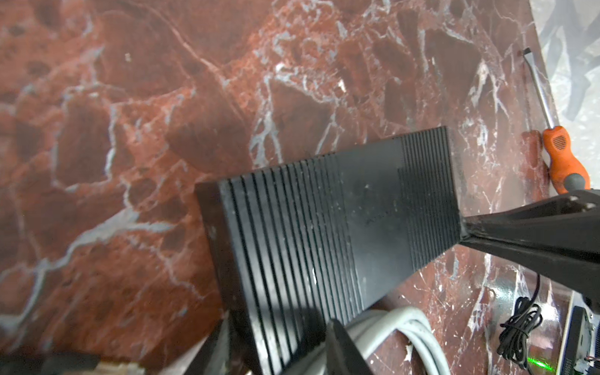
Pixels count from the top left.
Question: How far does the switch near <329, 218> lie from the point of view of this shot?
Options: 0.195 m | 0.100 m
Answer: 0.100 m

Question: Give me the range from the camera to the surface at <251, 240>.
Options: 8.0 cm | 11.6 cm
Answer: 8.0 cm

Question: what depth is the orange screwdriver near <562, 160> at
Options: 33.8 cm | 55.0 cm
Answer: 33.8 cm

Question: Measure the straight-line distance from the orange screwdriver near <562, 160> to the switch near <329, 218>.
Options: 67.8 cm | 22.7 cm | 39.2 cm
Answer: 39.2 cm

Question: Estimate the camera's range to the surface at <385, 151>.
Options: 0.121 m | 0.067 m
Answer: 0.121 m

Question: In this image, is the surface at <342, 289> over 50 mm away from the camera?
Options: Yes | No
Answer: Yes

